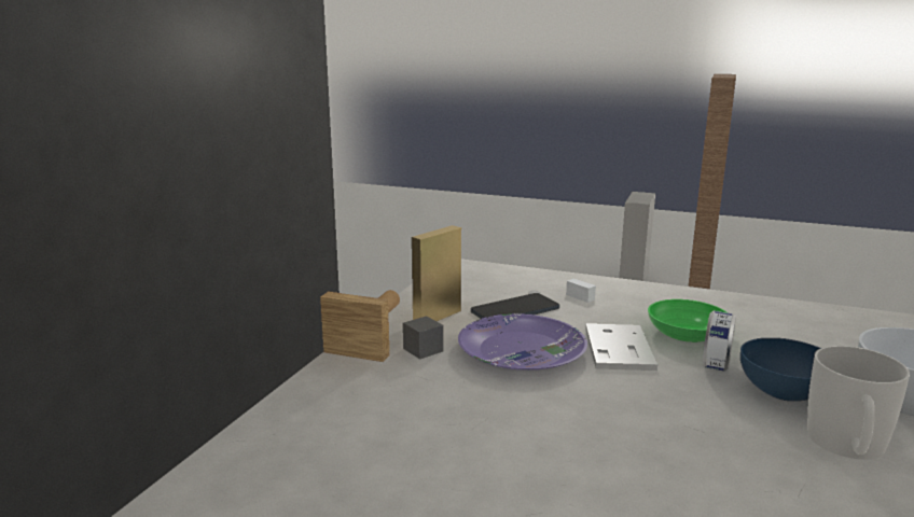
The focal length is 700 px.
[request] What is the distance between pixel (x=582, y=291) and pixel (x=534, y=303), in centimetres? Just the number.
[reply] 10
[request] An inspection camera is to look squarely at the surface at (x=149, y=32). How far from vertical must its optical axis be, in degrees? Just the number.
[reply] 90
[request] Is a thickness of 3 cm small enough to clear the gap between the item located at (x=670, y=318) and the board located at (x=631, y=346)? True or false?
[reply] False
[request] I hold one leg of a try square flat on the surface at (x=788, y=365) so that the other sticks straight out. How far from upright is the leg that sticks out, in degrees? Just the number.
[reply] 48
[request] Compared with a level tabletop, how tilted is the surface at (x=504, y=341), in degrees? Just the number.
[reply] 0
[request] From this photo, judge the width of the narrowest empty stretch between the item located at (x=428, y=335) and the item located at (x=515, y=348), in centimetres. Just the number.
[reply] 2
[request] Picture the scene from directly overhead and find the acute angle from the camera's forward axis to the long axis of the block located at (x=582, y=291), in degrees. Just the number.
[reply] 41
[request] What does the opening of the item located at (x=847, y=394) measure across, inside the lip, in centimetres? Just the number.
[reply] 9
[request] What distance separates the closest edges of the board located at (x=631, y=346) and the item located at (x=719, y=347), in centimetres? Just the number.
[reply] 6
